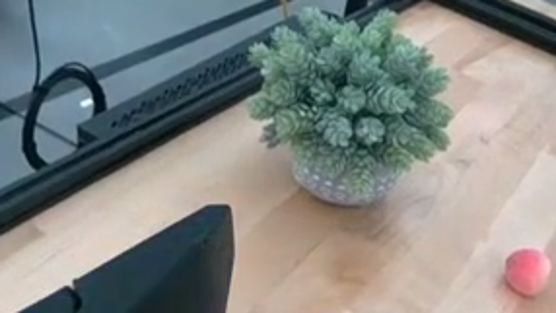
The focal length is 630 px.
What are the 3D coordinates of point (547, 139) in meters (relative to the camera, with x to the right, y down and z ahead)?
(0.280, -0.018, 0.625)

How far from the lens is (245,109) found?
23.40 inches

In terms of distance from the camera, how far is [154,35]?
228.8cm

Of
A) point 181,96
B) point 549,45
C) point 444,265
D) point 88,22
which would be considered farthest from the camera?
point 88,22

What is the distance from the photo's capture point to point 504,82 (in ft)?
2.32

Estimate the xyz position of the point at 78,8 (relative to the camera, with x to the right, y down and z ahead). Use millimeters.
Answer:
(-717, -542, 2375)

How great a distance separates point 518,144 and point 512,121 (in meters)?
0.04

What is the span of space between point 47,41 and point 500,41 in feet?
5.73

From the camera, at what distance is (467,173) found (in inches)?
22.02

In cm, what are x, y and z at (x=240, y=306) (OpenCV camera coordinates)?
(-2.3, 9.7, 41.9)

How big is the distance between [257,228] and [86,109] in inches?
61.44

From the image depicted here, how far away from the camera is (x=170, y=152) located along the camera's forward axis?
0.53 m

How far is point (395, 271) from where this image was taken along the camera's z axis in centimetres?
45.7

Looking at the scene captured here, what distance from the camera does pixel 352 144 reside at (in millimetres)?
438

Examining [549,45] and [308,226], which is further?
[549,45]

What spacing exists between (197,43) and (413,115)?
1.92 meters

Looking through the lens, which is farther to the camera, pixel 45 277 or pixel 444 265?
pixel 444 265

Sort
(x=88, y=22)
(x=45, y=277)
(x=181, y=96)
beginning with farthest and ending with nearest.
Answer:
(x=88, y=22) > (x=181, y=96) > (x=45, y=277)

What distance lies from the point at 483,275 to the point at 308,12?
0.778ft

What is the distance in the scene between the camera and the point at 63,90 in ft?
6.29

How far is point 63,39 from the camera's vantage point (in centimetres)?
219.7

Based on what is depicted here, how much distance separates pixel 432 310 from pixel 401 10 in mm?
494

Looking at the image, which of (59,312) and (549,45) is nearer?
(59,312)
